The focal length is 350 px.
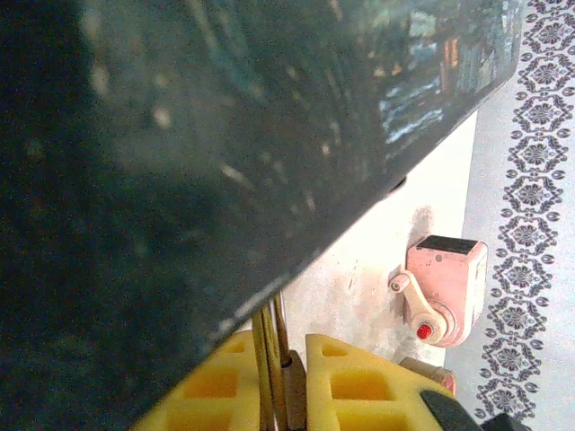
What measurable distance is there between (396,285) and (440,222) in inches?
5.69

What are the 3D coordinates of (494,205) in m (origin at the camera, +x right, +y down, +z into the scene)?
(0.324, -0.020, 0.534)

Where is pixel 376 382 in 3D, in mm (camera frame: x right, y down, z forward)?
(19, 32, 69)

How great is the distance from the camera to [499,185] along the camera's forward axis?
0.532 m

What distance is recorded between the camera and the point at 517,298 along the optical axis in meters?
0.503

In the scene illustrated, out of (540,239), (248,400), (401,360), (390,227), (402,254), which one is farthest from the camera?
(540,239)

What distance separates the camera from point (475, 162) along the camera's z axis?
555 mm

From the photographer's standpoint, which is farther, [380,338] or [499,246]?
[499,246]

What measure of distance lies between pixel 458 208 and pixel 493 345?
22.2 centimetres

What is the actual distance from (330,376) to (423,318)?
247 millimetres

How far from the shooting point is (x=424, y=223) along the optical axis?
346 millimetres

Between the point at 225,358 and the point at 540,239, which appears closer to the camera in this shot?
the point at 225,358

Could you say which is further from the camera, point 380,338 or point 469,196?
point 469,196

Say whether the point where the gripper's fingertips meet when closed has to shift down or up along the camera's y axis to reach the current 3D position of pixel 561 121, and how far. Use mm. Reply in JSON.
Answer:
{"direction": "up", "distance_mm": 172}

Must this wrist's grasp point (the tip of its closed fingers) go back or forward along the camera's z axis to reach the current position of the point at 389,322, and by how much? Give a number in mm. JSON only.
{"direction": "forward", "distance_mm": 203}

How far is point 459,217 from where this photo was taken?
46.4 centimetres

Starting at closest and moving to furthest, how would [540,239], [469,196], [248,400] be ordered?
[248,400] < [540,239] < [469,196]

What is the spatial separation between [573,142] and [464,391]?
393 mm

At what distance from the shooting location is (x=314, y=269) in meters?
0.195

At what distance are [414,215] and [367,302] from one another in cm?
10.7

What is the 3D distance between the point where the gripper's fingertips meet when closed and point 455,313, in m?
0.246

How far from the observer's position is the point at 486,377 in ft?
1.689

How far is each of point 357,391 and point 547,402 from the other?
56.9cm

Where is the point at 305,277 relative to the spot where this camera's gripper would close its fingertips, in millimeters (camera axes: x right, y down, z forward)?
(12, -3, 94)

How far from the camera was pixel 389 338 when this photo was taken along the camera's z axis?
30.1 centimetres

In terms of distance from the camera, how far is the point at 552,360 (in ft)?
1.552

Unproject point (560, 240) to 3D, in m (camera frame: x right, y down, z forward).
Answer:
(0.384, 0.030, 0.482)
